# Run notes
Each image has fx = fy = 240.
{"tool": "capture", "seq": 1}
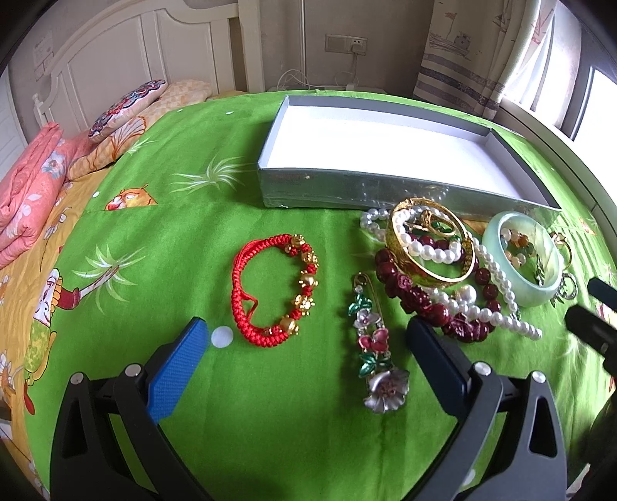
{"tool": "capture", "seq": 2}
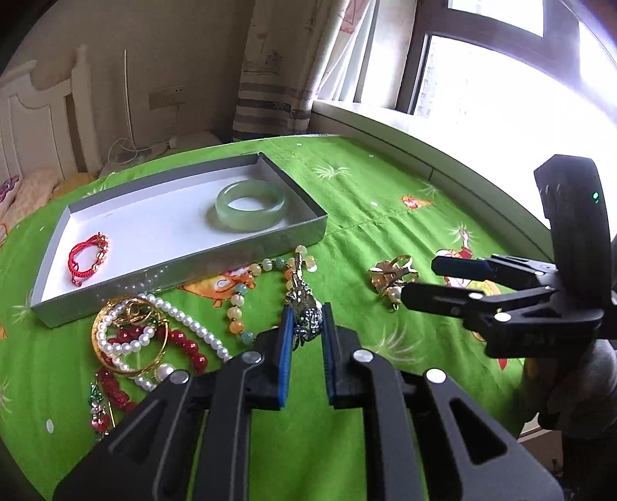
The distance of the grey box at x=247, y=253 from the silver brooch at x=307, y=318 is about 3.6 inches.
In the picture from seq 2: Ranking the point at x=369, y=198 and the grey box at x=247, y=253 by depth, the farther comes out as the point at x=369, y=198.
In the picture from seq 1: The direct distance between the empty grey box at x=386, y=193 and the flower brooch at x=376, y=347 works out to 3.8 inches.
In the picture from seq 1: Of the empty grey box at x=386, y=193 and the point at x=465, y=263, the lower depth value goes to the point at x=465, y=263.
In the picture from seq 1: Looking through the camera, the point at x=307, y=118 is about 10.0 inches away.
